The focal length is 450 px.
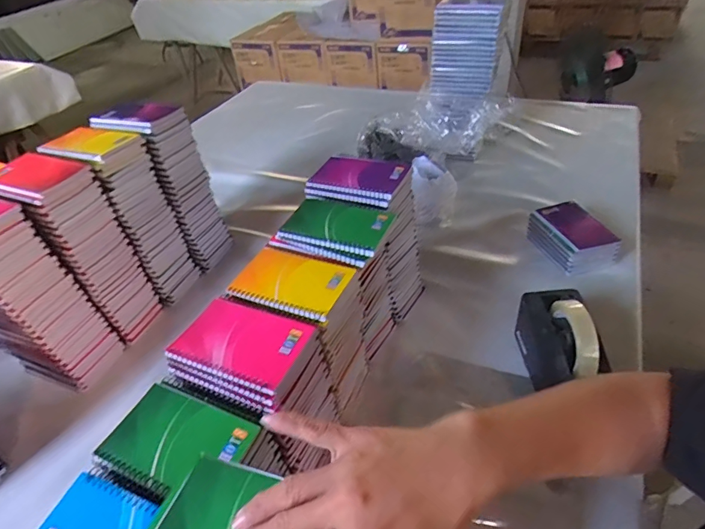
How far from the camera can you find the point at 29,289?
582mm

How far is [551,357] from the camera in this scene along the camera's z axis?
21.62 inches

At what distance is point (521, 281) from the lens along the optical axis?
755 mm

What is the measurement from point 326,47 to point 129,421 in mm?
1960

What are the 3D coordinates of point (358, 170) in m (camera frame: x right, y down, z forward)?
(0.008, -0.133, 0.628)

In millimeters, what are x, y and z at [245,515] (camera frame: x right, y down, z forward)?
(-66, 154, 273)

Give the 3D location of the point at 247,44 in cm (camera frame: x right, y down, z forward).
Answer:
(-50.6, -106.3, 214.6)

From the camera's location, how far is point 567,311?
0.542m

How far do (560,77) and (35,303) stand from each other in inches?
75.44

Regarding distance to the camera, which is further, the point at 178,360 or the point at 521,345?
the point at 521,345

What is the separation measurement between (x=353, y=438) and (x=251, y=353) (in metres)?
0.185

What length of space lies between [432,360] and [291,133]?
1093 millimetres

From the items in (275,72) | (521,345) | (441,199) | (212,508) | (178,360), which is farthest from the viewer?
(275,72)

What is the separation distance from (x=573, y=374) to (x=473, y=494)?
0.338 m

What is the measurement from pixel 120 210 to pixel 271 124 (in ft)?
3.154

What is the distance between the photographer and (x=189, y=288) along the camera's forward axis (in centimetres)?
82.1

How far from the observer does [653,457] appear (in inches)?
11.59

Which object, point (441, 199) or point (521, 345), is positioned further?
point (441, 199)

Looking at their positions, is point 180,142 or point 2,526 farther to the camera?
point 180,142

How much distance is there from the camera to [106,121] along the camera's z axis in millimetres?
693

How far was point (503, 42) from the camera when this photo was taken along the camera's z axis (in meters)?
1.564

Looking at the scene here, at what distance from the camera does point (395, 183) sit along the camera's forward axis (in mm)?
608

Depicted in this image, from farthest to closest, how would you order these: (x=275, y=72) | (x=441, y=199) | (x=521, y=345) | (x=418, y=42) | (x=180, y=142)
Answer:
(x=275, y=72) → (x=418, y=42) → (x=441, y=199) → (x=180, y=142) → (x=521, y=345)
